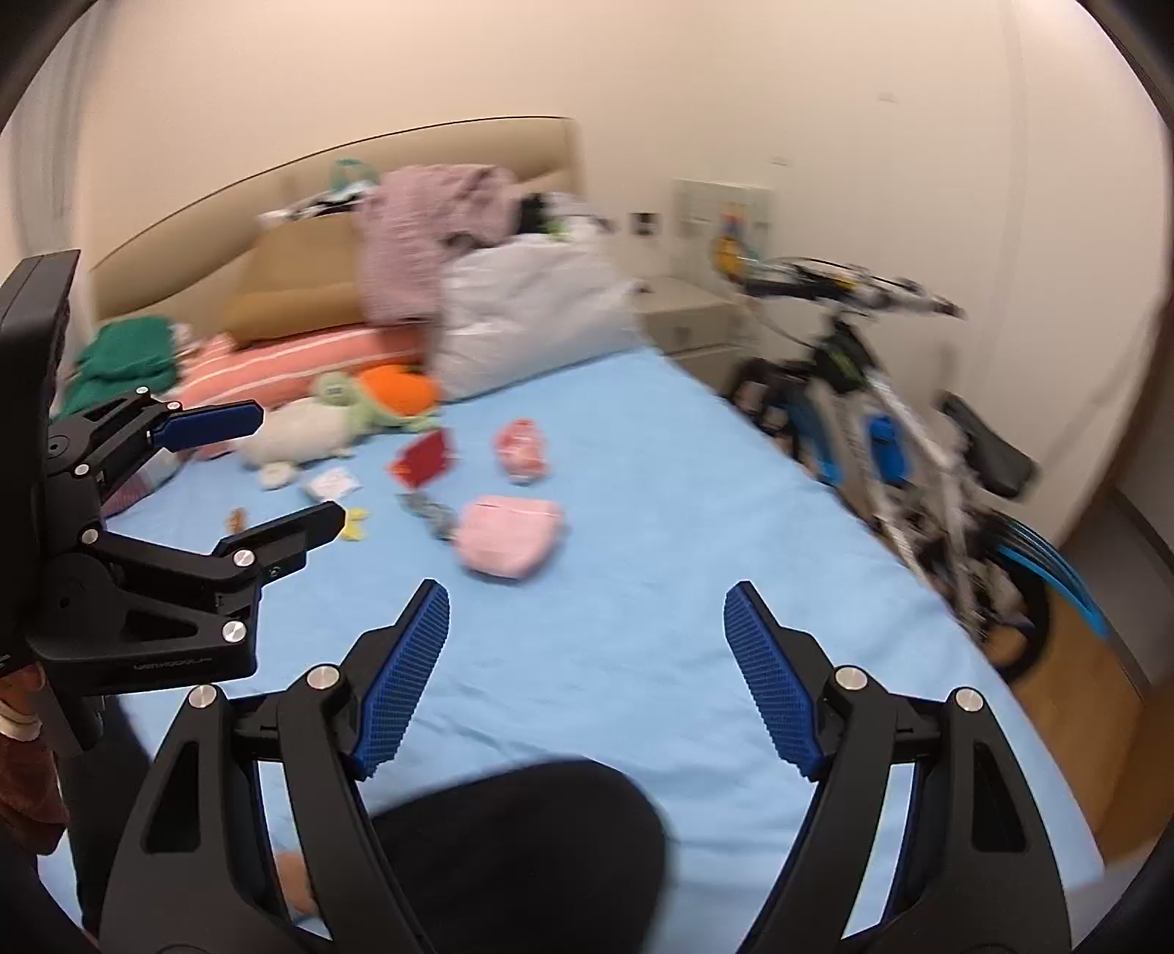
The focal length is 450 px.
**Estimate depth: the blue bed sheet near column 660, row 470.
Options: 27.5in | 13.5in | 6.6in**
27.5in

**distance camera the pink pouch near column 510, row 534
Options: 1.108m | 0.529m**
0.529m

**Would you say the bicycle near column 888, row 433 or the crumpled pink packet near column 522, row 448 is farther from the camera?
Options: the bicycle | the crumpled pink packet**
the bicycle

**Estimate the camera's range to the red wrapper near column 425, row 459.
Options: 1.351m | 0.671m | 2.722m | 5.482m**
0.671m

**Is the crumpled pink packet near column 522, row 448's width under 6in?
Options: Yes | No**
Yes

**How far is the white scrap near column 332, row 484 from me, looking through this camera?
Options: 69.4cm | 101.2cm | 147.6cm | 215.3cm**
69.4cm

